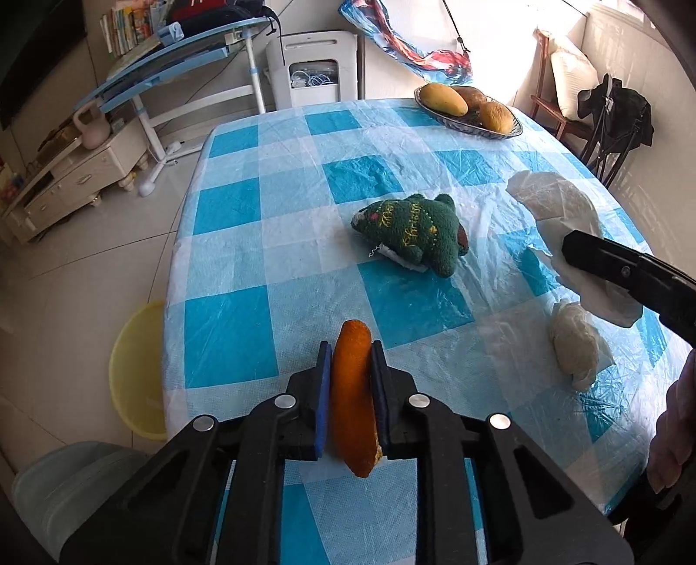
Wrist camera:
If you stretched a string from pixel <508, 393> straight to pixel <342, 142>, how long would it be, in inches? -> 9.7
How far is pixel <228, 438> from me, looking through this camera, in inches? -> 2.6
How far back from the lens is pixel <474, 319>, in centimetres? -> 14.0
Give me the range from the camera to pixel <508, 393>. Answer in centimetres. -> 11.5
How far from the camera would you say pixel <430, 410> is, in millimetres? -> 71
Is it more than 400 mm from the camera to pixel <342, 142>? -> no
